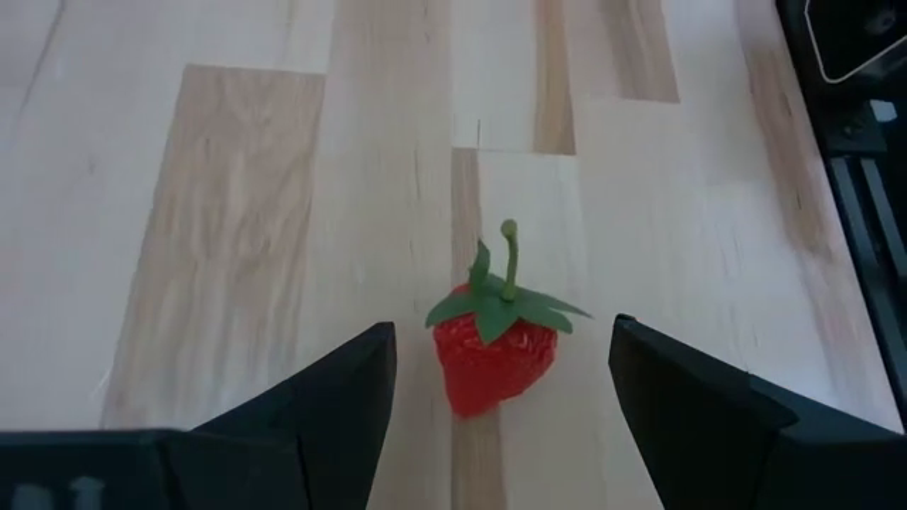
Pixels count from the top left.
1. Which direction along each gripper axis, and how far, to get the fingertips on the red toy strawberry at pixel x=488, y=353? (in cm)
0.3 cm to the left, 0.1 cm down, 0.3 cm back
